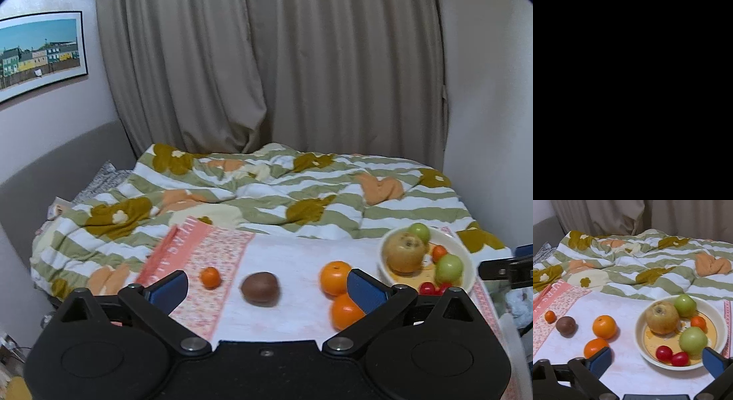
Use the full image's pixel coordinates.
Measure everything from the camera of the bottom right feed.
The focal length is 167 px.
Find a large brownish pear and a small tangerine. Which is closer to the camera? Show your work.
Large brownish pear: pixel (662, 317), depth ~ 33.5 cm
Small tangerine: pixel (549, 316), depth ~ 43.4 cm
Comparison: 33.5 < 43.4
Closer to the camera: large brownish pear
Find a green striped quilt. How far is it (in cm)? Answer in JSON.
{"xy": [675, 271], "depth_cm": 82.5}
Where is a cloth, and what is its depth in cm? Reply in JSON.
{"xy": [622, 369], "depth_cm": 32.2}
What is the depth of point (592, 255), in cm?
108.0
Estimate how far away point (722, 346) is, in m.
0.295
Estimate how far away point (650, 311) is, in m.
0.350
